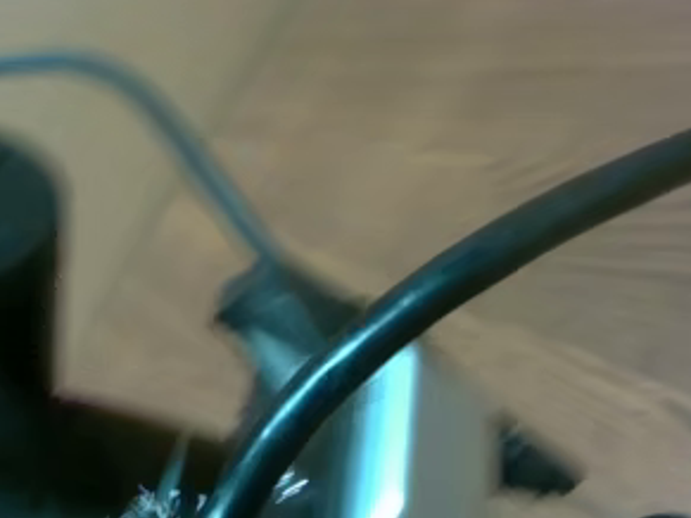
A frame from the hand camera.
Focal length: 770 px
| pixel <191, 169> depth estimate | 0.996 m. |
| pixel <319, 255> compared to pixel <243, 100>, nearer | Pixel <319, 255>. |
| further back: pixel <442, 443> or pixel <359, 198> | Pixel <359, 198>. |
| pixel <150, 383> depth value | 0.796 m. |
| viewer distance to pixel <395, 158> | 0.721 m. |
